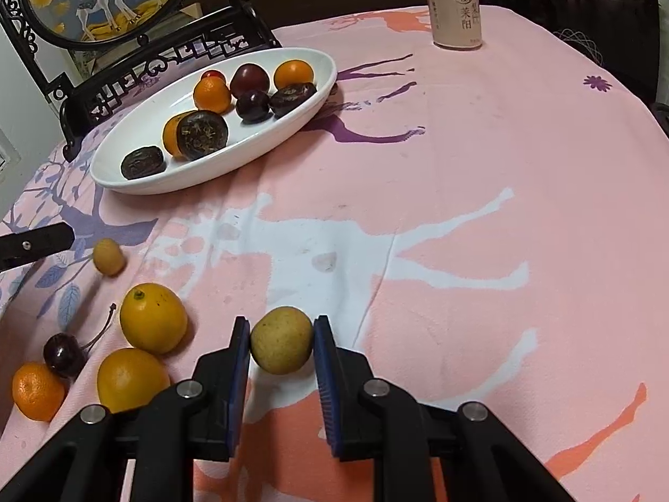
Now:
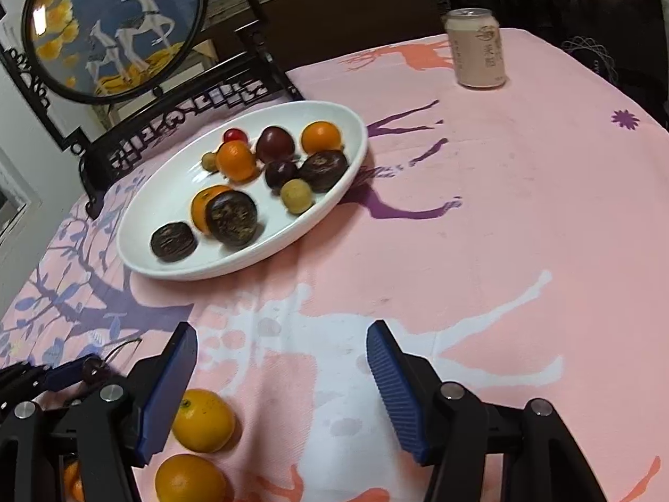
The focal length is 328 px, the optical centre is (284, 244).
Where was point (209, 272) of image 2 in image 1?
[173, 182]
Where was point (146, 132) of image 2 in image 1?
[128, 78]
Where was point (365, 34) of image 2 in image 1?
[353, 6]
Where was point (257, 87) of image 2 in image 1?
[239, 40]
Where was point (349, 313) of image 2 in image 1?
[309, 218]
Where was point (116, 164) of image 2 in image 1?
[96, 110]
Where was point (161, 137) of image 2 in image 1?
[142, 86]
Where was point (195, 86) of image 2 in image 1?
[179, 36]
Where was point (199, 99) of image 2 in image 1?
[182, 49]
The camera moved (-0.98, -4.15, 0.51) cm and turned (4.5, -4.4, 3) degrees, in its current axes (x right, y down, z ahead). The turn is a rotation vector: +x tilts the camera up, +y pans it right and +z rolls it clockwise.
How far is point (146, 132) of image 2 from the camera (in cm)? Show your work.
In image 1: (128, 78)
Lens distortion: too large to triangulate
Depth: about 48.8 cm
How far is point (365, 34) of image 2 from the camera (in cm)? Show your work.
In image 1: (353, 6)
Lens distortion: too large to triangulate
Depth: about 91.1 cm
